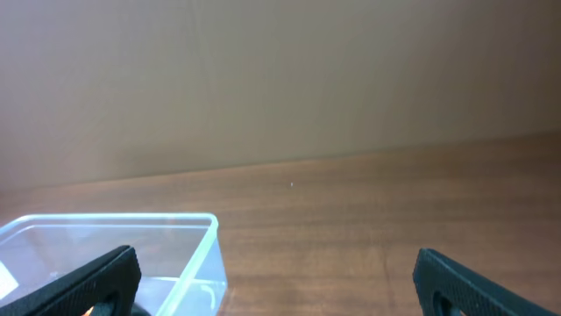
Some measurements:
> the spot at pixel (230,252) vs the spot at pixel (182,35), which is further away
The spot at pixel (182,35).
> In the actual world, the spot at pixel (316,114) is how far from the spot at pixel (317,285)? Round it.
37 cm.
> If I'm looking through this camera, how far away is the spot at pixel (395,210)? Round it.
44 cm.
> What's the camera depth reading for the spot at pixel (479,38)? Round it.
52 cm.
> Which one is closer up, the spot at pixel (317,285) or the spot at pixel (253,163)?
The spot at pixel (317,285).
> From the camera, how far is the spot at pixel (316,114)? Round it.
61 cm.
